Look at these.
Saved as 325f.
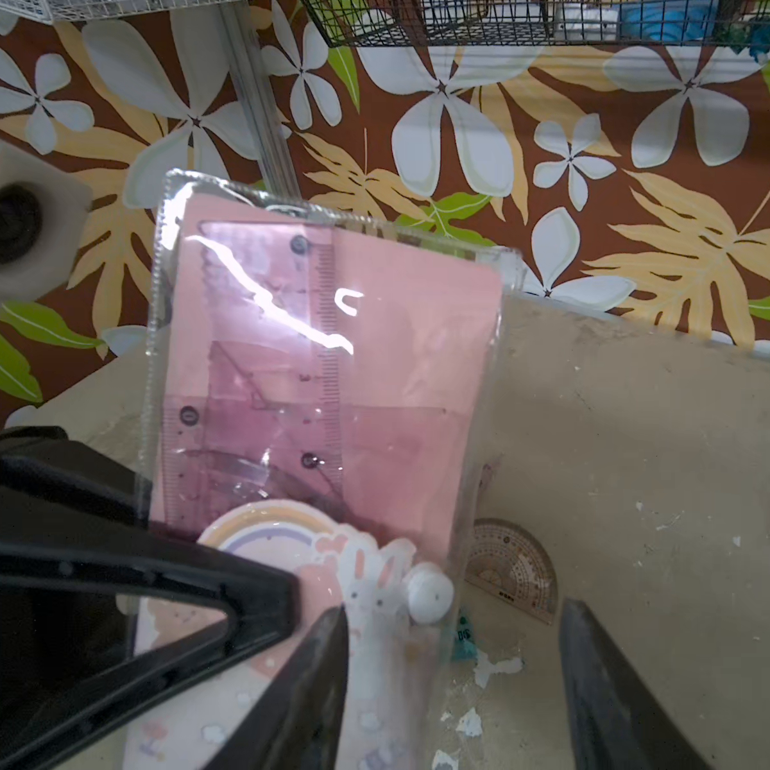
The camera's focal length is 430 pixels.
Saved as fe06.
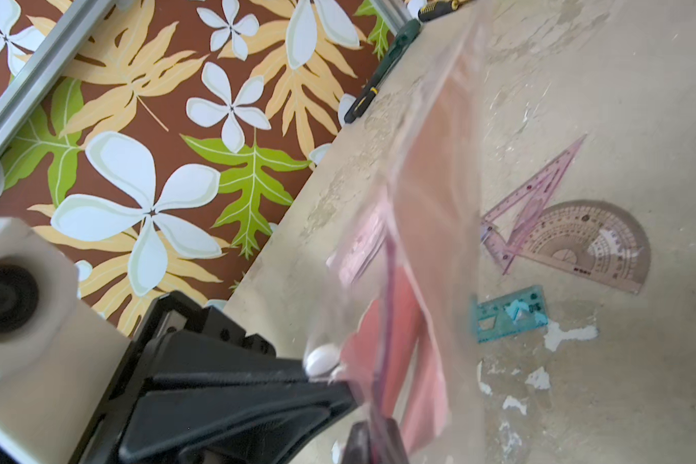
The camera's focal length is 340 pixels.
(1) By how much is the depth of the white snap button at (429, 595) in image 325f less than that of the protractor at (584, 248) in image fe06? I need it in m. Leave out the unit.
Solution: 0.142
